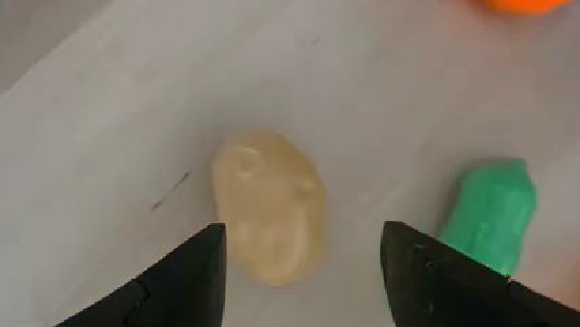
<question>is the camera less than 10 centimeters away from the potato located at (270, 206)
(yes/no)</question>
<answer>No.</answer>
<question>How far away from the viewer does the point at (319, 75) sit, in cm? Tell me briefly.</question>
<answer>Estimated at 19.4 centimeters.</answer>
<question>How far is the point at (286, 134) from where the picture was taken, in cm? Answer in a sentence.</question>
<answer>I'd estimate 19.1 centimeters.</answer>
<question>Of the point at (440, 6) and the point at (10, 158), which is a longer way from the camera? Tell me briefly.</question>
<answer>Probably the point at (440, 6).</answer>
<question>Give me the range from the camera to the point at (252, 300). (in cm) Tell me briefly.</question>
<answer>Around 18.9 centimeters.</answer>
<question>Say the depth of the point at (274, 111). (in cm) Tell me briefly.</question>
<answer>18.9 centimeters, roughly.</answer>
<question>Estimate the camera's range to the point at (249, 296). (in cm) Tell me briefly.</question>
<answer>About 18.8 centimeters from the camera.</answer>
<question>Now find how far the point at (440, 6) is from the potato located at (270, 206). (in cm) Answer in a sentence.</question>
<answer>My estimate is 12.6 centimeters.</answer>
